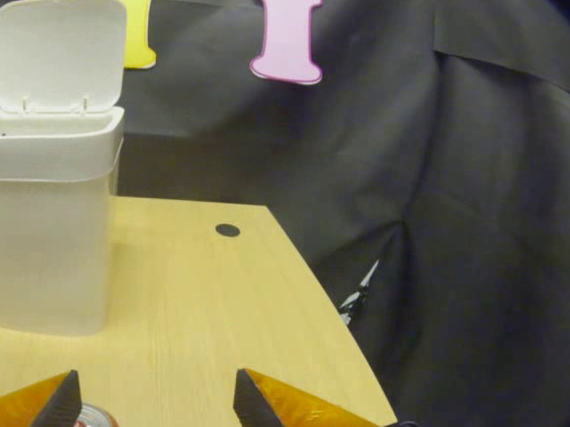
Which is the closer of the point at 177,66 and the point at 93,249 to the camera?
the point at 93,249

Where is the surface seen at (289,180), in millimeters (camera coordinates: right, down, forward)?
(13, -95, 823)

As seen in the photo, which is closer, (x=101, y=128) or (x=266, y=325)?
(x=101, y=128)

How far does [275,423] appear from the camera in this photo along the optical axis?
92 millimetres

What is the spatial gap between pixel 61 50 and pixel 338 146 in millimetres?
649

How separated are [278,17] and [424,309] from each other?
87.4 centimetres

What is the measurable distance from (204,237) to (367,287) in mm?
644

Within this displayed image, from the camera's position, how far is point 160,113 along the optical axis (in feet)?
2.081

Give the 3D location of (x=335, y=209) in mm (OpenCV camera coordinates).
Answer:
(139, -14, 867)

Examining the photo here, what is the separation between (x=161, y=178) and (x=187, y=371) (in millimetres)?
529

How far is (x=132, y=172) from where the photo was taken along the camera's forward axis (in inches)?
26.66

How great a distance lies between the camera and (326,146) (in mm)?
793

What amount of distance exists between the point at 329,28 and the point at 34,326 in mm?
873

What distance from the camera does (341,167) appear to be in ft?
2.696

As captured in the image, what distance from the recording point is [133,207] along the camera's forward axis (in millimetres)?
664

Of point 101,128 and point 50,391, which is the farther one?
point 101,128

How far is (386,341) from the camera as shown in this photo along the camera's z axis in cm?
90.5

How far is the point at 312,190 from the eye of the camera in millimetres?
841

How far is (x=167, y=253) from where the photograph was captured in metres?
0.538

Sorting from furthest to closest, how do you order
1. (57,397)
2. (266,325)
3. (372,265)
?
(372,265)
(266,325)
(57,397)

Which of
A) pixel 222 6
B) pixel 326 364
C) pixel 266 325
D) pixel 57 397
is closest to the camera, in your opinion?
pixel 57 397

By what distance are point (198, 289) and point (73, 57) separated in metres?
0.430

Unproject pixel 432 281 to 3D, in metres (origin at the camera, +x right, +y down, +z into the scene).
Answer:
(0.414, 0.184, 0.779)
